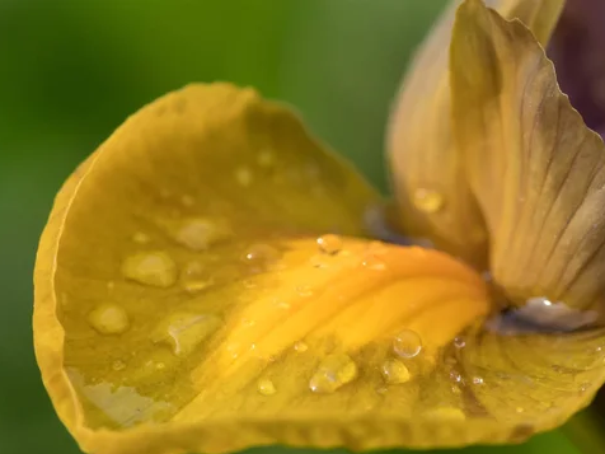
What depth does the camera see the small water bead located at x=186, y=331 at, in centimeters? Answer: The small water bead located at x=186, y=331 sits about 8.7 centimeters away.
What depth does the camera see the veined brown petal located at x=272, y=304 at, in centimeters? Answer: The veined brown petal located at x=272, y=304 sits about 8.9 centimeters away.
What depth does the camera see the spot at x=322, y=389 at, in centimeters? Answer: The spot at x=322, y=389 sits about 8.0 centimeters away.
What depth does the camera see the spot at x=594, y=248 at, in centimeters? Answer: The spot at x=594, y=248 sits about 8.9 centimeters away.
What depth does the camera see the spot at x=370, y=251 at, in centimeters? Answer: The spot at x=370, y=251 sits about 9.5 centimeters away.
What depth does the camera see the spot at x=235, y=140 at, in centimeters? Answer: The spot at x=235, y=140 sits about 10.8 centimeters away.
